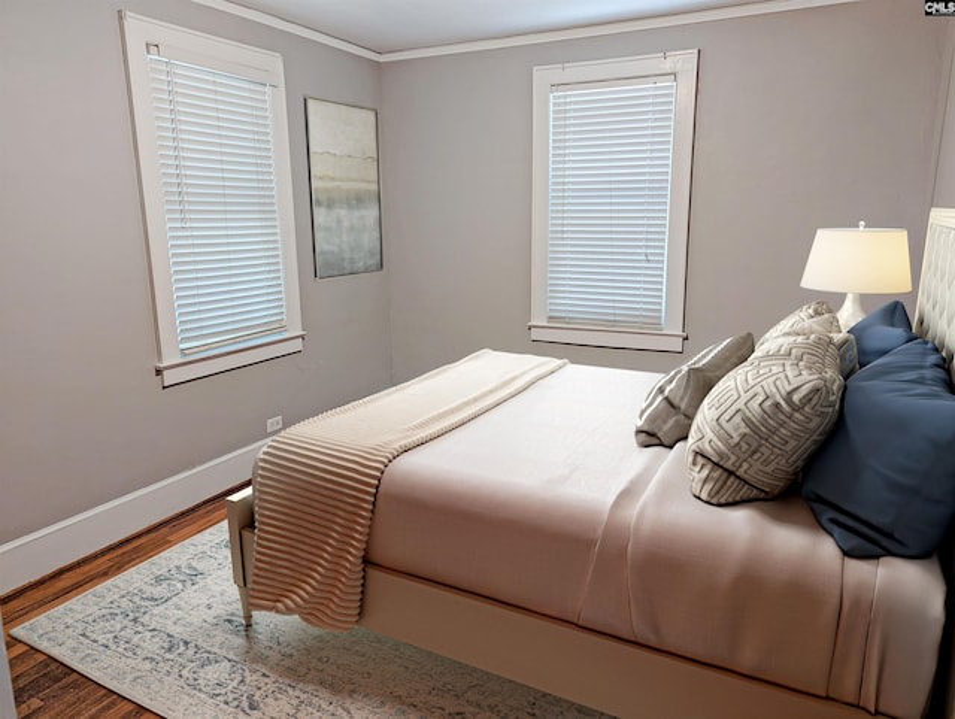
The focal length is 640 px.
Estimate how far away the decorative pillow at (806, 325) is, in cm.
206.8
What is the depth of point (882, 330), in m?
2.100
